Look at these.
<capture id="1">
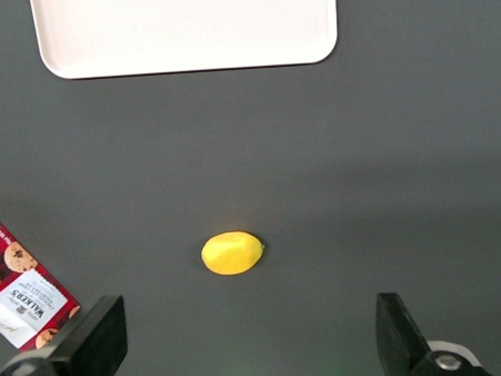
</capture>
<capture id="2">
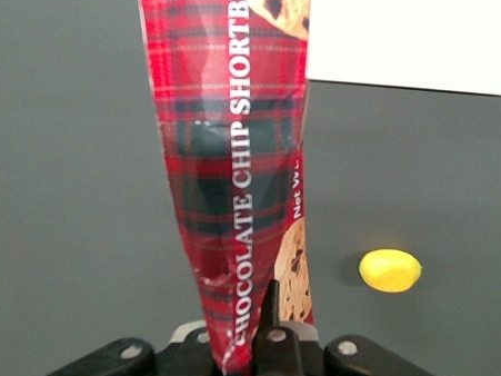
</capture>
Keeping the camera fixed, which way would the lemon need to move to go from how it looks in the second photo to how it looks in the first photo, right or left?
left
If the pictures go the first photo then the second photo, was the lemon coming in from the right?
no
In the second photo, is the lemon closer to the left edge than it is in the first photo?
no
